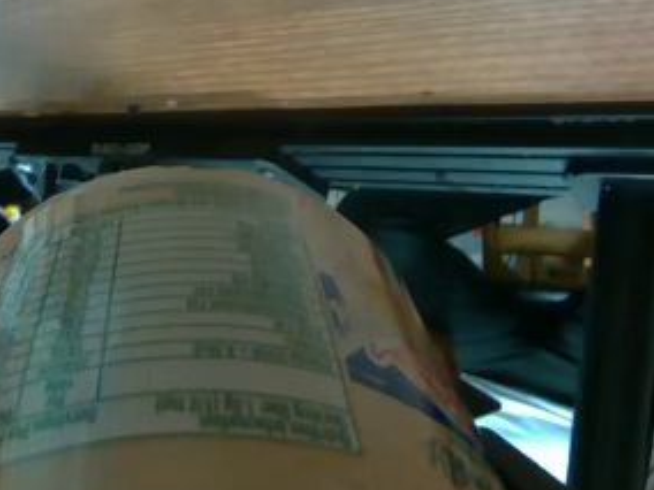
Query: Is the spot at (113, 403) or is the spot at (540, 54) the farther one from the camera?
Result: spot at (540, 54)
